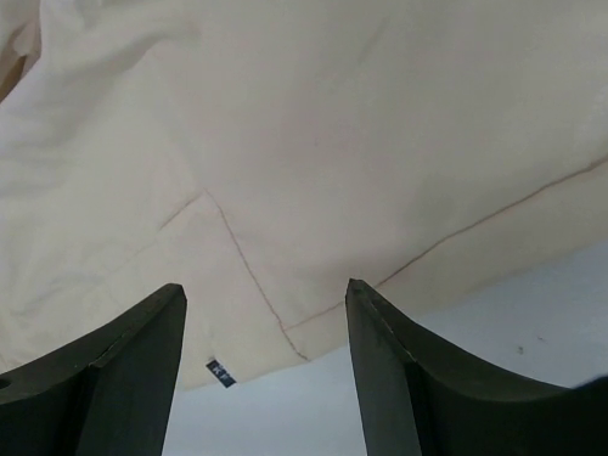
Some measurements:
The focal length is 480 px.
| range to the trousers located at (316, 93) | 22.7 cm |
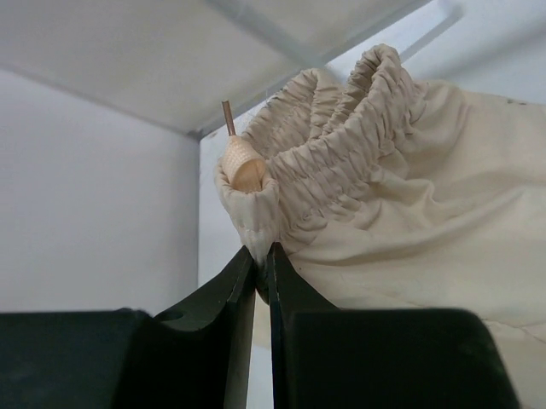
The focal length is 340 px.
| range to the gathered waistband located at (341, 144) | 19.2 cm |
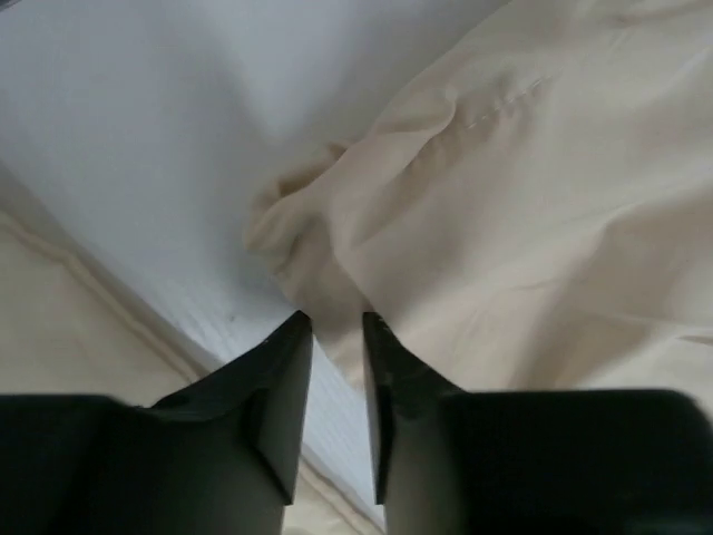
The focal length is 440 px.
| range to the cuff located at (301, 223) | 13.9 cm |
